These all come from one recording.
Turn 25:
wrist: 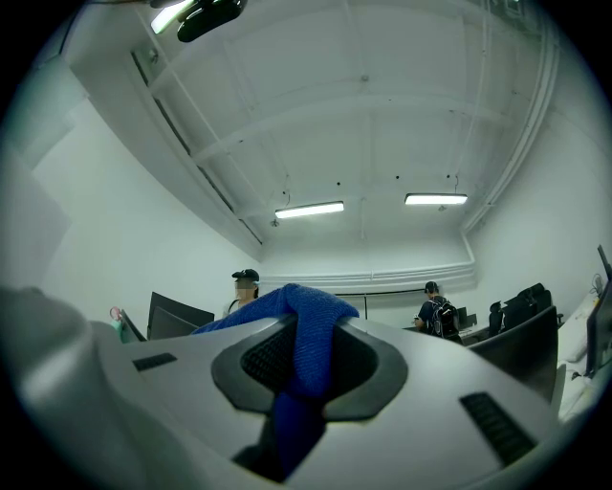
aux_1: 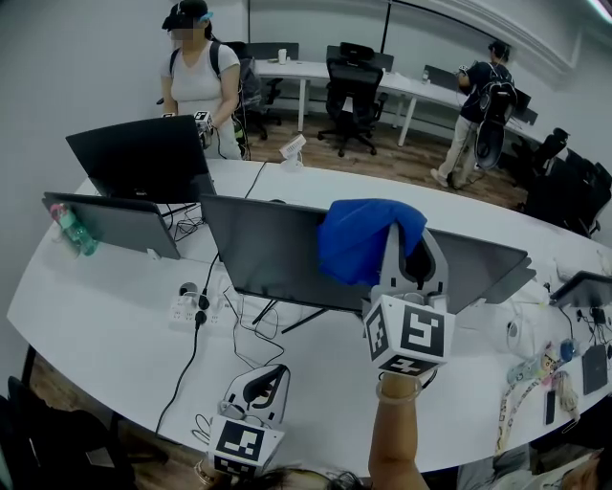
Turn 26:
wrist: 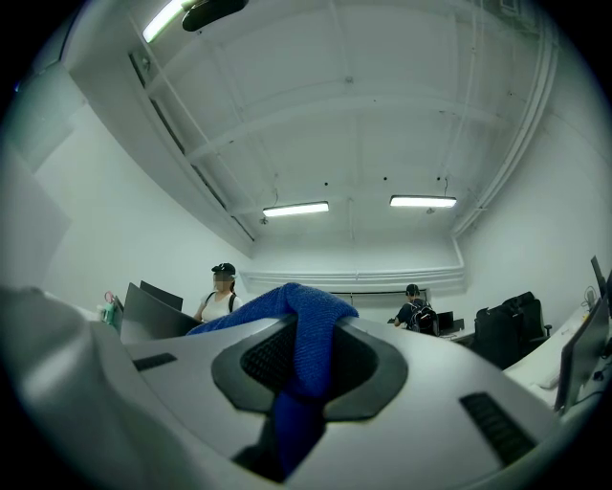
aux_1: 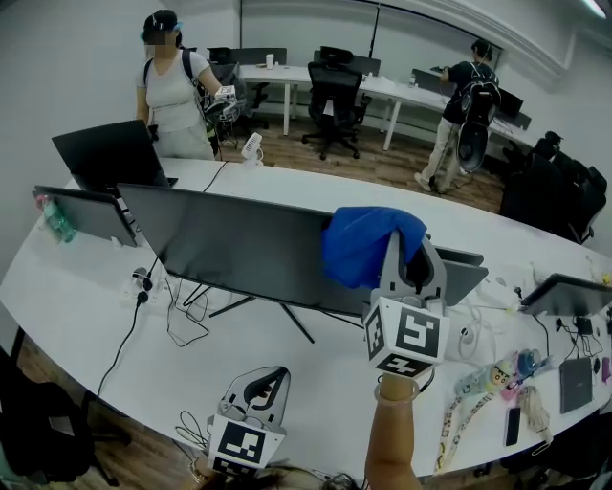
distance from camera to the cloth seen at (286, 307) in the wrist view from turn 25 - 0.10 m
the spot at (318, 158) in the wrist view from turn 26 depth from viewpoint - 2.13 m
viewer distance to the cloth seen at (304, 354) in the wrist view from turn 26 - 0.08 m
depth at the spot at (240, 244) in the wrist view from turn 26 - 3.48 m
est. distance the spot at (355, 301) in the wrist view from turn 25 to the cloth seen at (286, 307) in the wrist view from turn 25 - 3.35 m
